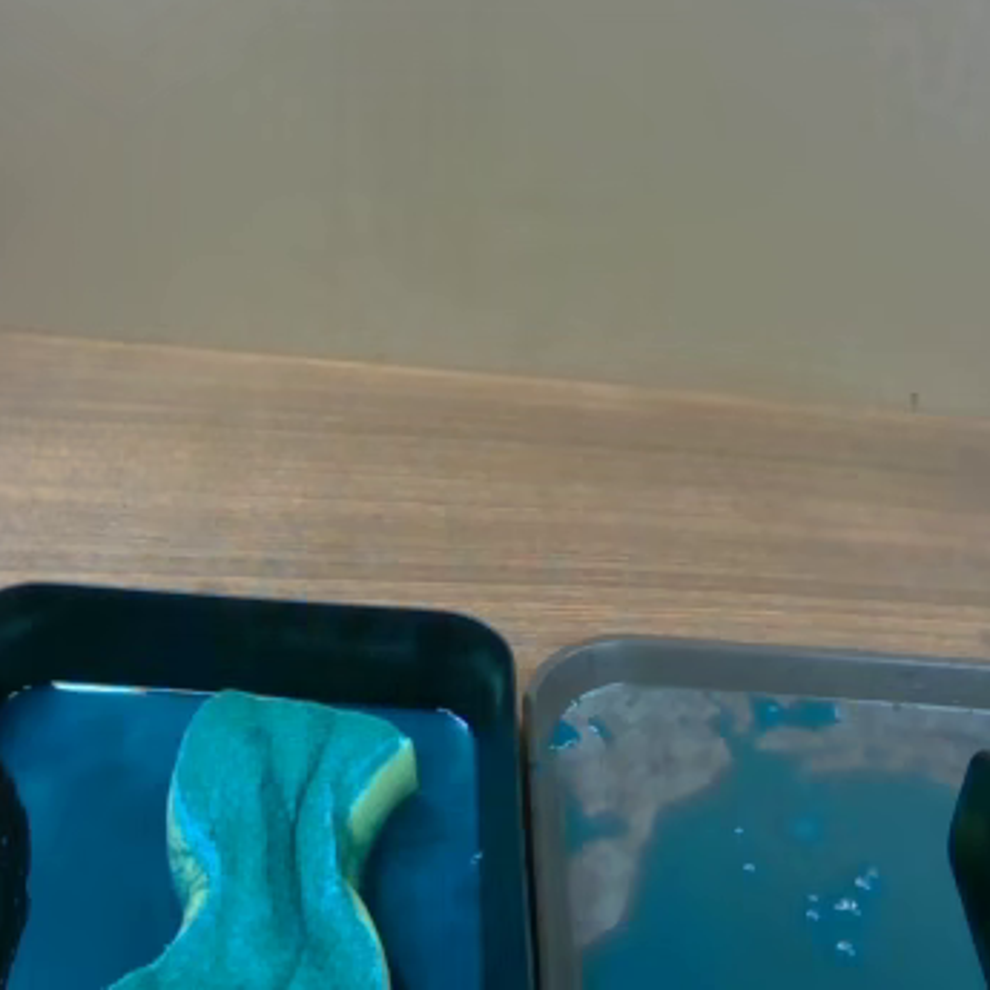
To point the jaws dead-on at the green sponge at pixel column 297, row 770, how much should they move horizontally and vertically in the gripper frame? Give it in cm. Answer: Left: 5.7 centimeters, down: 12.7 centimeters
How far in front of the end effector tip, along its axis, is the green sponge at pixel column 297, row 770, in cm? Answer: 13.8 centimeters
